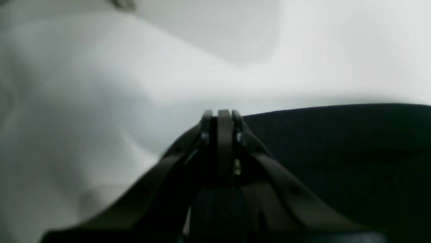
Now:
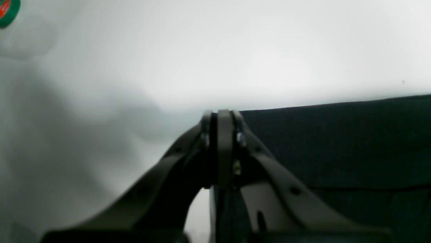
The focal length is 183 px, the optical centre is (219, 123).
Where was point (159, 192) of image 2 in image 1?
on the gripper
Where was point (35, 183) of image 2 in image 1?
out of view
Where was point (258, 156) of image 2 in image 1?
on the gripper
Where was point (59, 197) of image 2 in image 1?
out of view
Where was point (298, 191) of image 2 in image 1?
on the gripper
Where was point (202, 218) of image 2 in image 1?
out of view
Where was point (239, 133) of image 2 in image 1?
on the gripper
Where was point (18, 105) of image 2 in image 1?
out of view
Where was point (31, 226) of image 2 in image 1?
out of view
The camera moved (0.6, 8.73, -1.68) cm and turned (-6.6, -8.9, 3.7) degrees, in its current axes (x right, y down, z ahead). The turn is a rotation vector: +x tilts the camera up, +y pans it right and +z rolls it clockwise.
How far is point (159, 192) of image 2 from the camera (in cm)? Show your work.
In image 1: it moves with the camera, so can't triangulate
Depth ≈ 6.1 cm
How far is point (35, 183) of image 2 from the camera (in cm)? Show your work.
In image 1: out of view, so can't triangulate
Depth ≈ 22.8 cm
